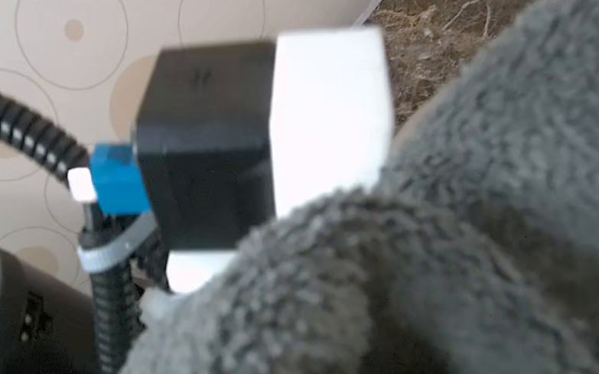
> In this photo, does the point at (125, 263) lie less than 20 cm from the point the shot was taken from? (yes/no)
Yes.
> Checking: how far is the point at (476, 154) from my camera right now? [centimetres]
Approximately 7 cm.
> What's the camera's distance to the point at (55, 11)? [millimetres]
Approximately 472 mm.
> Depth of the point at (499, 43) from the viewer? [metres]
Approximately 0.07 m.
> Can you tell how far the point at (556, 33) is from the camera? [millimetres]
Approximately 65 mm.
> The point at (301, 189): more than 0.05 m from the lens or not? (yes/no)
Yes.
